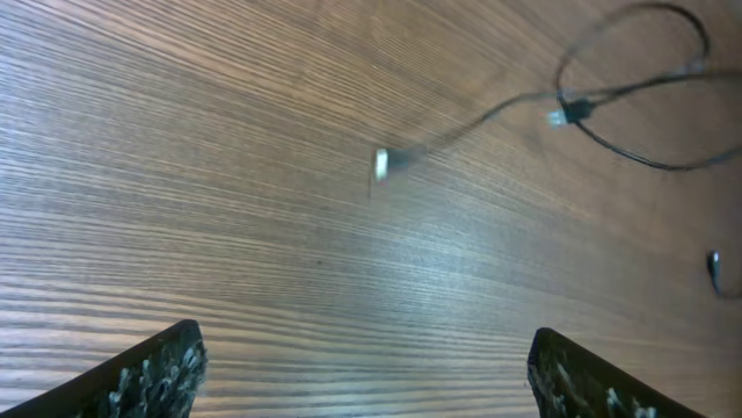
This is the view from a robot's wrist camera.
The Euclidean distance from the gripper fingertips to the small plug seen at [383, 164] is 184 mm.
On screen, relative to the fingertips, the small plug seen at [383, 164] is higher.
